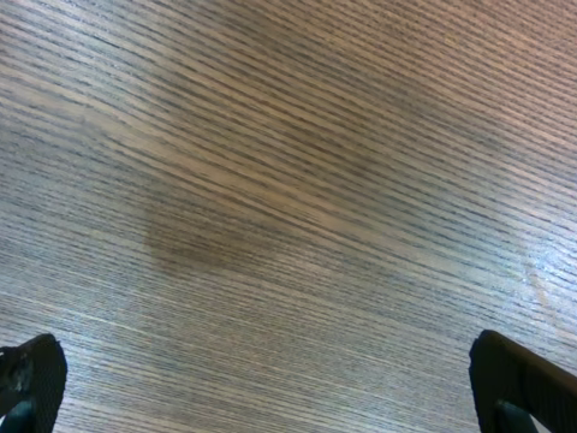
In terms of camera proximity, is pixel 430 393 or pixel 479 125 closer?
pixel 479 125

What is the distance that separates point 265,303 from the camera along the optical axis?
13.8cm

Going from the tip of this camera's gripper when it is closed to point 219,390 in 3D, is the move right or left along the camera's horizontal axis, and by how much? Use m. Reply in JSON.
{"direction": "left", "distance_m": 0.020}

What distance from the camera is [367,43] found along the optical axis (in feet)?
0.399

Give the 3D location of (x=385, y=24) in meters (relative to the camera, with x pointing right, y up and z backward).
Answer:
(0.029, 0.059, -0.121)

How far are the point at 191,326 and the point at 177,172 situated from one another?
0.181 ft

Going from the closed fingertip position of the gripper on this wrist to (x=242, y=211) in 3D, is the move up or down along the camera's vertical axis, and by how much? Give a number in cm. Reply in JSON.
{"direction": "up", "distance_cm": 3.6}

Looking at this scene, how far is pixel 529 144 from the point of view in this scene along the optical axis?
135mm

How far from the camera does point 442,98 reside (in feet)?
0.420

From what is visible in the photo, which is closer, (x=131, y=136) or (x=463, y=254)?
(x=131, y=136)

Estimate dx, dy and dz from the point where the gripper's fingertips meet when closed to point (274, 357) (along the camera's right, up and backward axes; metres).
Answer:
(0.001, -0.018, -0.049)

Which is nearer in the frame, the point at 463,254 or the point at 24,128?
the point at 24,128

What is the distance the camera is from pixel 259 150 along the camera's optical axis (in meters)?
0.126

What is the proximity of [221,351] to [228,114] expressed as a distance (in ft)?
0.274

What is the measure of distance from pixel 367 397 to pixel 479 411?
6.6 cm

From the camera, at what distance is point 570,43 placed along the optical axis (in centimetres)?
12.8

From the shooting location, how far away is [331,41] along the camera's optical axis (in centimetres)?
12.0

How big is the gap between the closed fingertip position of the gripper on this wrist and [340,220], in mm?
56

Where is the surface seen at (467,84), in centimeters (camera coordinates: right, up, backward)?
(5.7, 4.2, -12.8)

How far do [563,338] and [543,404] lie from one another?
10.2 cm

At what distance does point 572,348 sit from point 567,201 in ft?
0.195

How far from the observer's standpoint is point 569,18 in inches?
4.97

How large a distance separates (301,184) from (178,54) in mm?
55

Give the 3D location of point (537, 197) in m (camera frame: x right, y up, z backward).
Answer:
(0.087, 0.006, -0.139)

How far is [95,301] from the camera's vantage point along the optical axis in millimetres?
132
